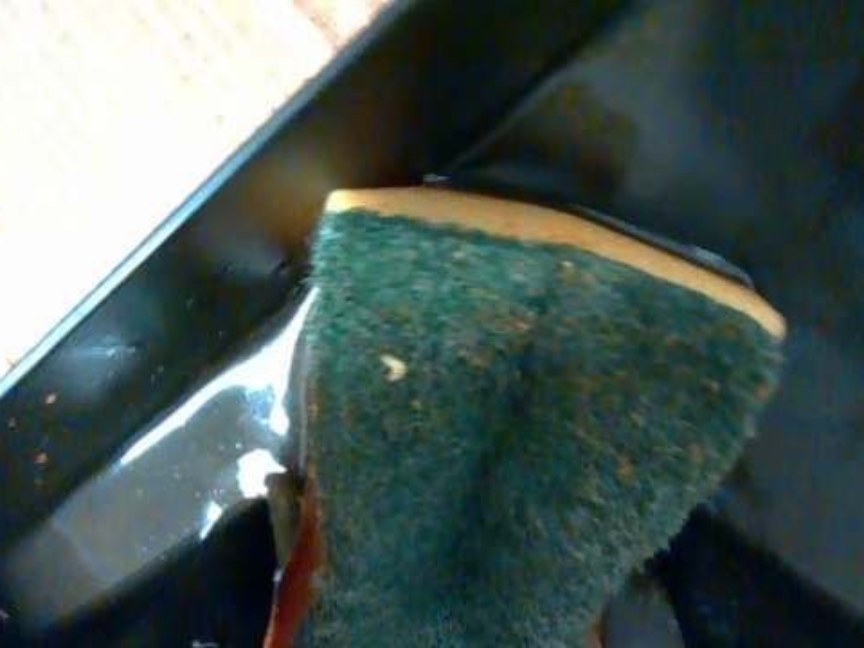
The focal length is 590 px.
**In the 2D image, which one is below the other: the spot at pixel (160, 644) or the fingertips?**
The spot at pixel (160, 644)

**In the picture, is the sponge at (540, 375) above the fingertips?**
Yes

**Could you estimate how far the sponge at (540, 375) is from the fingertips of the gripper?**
Roughly 42 mm

